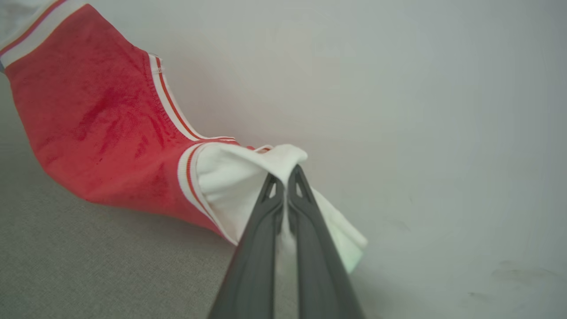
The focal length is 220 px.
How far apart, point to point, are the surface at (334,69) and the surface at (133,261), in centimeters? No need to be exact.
34 cm
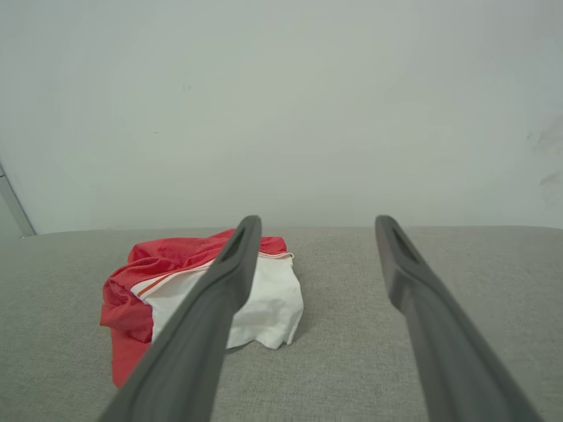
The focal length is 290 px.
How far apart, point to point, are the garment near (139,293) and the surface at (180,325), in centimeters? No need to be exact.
22 cm
